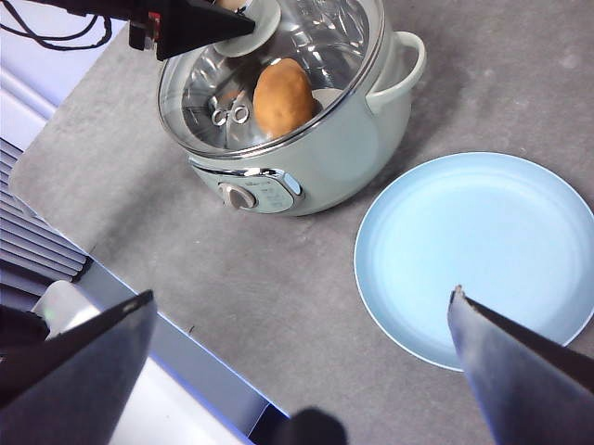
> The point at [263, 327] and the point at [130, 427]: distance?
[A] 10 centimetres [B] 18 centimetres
[B] 18 centimetres
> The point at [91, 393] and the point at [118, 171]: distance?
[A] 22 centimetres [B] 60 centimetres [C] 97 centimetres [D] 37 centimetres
[B] 60 centimetres
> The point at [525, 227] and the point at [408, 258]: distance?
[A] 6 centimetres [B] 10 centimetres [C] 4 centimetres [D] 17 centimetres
[B] 10 centimetres
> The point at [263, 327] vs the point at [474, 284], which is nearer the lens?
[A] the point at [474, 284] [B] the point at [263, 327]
[A] the point at [474, 284]
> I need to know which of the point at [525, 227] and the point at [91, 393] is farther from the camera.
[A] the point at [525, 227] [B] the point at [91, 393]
[A] the point at [525, 227]
